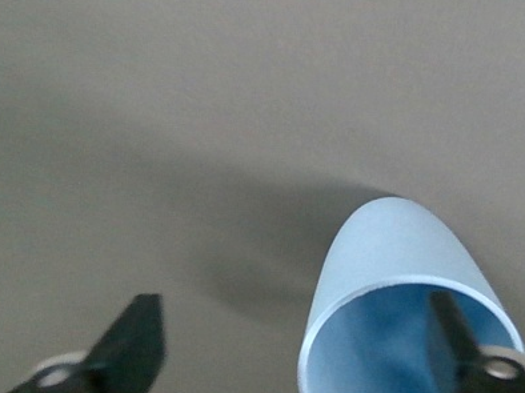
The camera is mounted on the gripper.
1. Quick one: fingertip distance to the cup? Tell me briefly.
Something like 2 inches.
